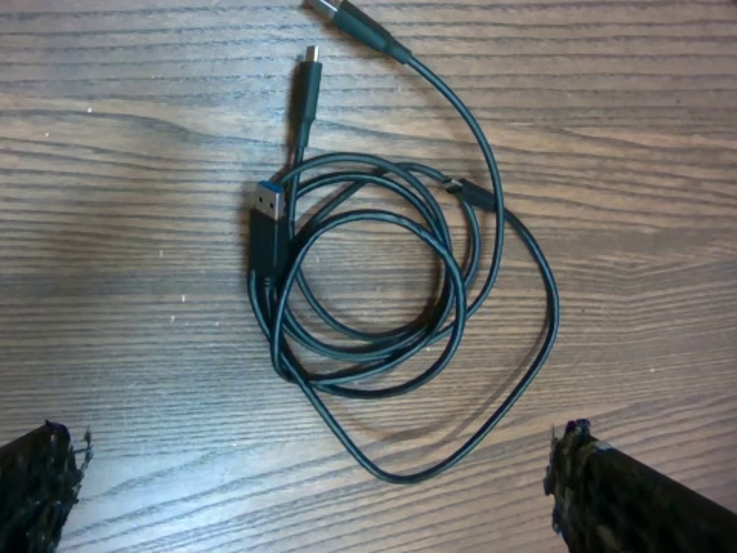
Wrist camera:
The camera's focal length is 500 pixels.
more distant: the point at column 300, row 321 or the point at column 547, row 268 - the point at column 547, row 268
the point at column 160, row 366 depth estimate - 225 mm
farther from viewpoint the point at column 725, row 234 vs the point at column 310, row 298 - the point at column 725, row 234
point-to-point distance the point at column 99, row 51–the point at column 160, row 366 - 137 mm
farther from lens, the point at column 88, row 480 or the point at column 99, row 51 - the point at column 88, row 480
spatial distance the point at column 310, row 298 to the point at column 300, row 321 - 18 mm
